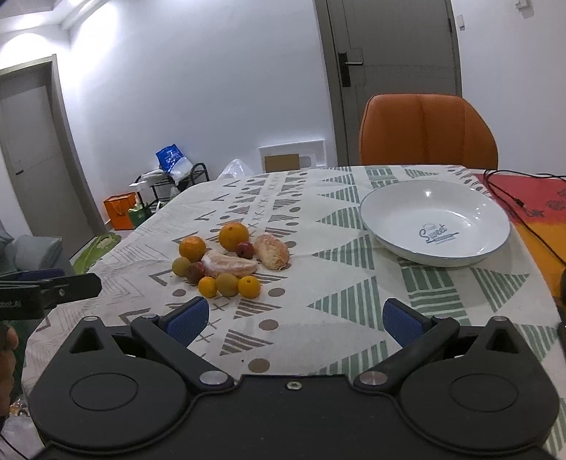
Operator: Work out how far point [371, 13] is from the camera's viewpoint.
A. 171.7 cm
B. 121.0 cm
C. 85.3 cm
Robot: B.
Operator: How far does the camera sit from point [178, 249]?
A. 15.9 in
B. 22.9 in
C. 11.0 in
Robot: A.
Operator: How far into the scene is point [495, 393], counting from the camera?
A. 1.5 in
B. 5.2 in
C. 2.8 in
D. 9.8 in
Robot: A.
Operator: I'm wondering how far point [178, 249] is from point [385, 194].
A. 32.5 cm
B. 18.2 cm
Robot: A.
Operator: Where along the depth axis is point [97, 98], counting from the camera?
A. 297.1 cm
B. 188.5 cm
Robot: B.
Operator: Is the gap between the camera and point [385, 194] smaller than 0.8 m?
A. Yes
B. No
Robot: A.
